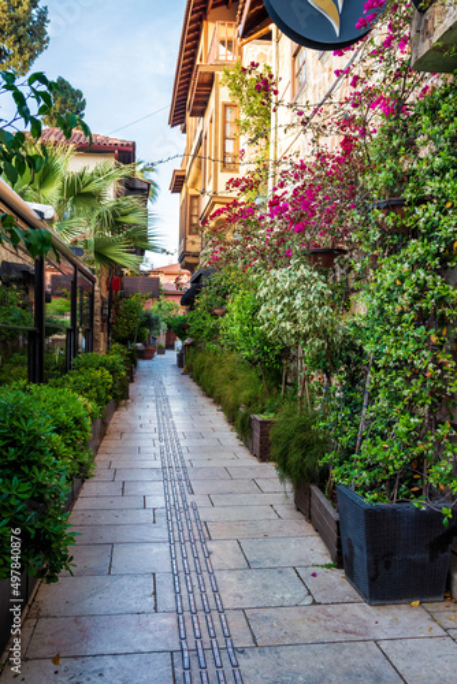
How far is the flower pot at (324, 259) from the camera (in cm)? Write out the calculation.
Edges: (306, 255), (346, 252)
True span ≈ 37.5 cm
Span in pixels = √((346 - 306)² + (255 - 252)²) = 40 px
Focal length ≈ 570 px
Distance = focal length · true span / span in pixels = 570 · 37.5 / 40 = 534.4 cm
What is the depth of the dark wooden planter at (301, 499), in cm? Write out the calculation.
Edges: (306, 482), (306, 519)
True span ≈ 32.6 cm
Span in pixels = 519 - 482 = 37 px
Distance = focal length · true span / span in pixels = 570 · 32.6 / 37 = 502.2 cm
